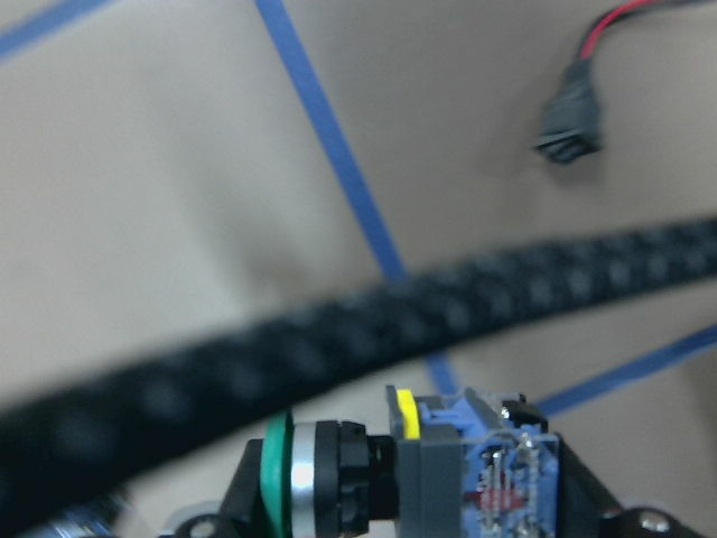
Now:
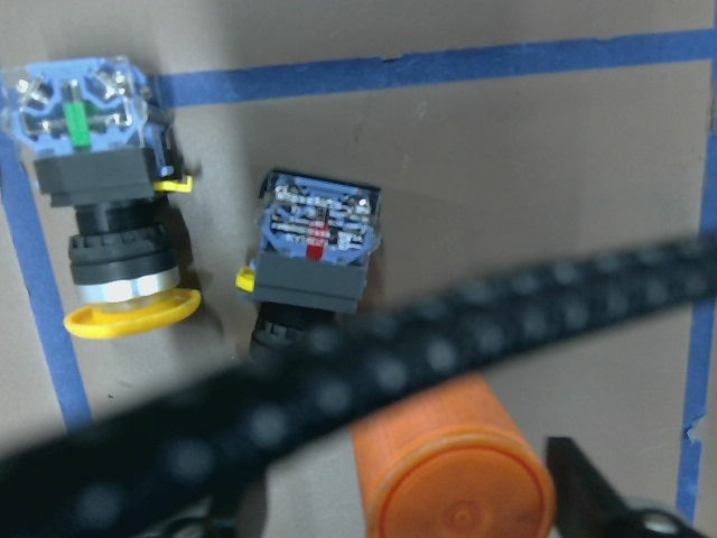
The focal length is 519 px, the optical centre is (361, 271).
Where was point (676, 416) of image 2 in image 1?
out of view
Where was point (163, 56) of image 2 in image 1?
out of view
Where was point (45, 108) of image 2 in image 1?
out of view
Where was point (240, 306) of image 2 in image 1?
out of view
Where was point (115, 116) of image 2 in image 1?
out of view
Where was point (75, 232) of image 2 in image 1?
out of view
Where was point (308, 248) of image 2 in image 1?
out of view
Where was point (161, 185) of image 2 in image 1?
out of view
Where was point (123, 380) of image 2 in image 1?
out of view
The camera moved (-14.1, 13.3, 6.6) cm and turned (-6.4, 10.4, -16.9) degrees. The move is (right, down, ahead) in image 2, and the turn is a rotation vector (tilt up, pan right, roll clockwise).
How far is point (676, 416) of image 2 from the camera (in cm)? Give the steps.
Same point in image 1: out of view, so can't triangulate
Depth by eye ≈ 21.7 cm
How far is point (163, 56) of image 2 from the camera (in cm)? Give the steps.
Same point in image 1: out of view, so can't triangulate
Depth by eye ≈ 16.1 cm
